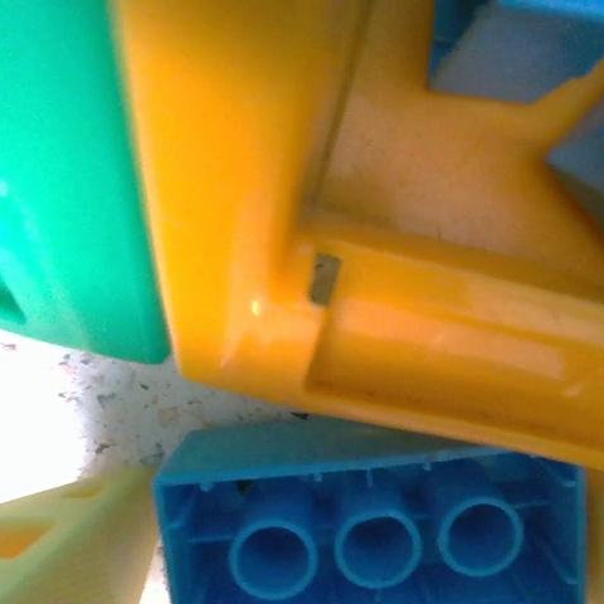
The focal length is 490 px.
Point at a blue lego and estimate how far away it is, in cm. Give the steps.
Pixel: (316, 510)
Edge pixels: (157, 510), (584, 510)
Size in the image = 584 - 157 = 427 px
Physical size: about 6.4 cm
Distance = focal length * physical size / size in the image = 490 * 6.4 / 427 = 7.3 cm
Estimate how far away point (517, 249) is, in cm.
8.7
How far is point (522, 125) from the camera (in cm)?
8.4
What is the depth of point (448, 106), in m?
0.083
